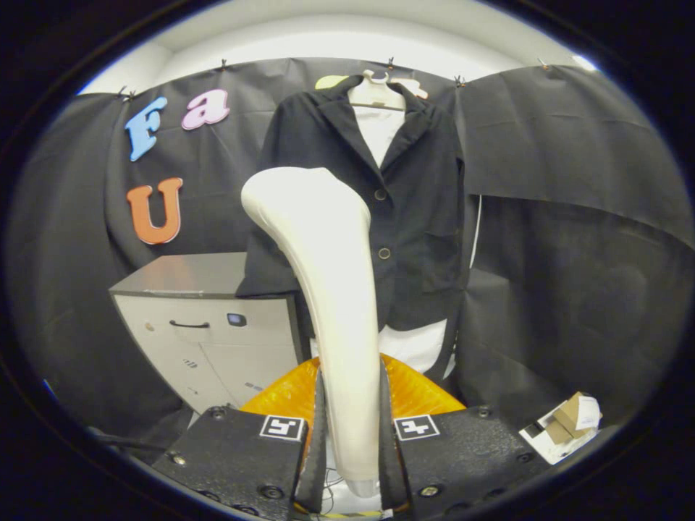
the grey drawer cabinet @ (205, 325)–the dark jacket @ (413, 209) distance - 539 mm
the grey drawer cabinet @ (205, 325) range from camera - 435 mm
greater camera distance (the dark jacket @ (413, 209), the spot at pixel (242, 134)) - the spot at pixel (242, 134)
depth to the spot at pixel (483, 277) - 1021 mm
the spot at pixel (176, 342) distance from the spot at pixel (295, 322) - 343 mm
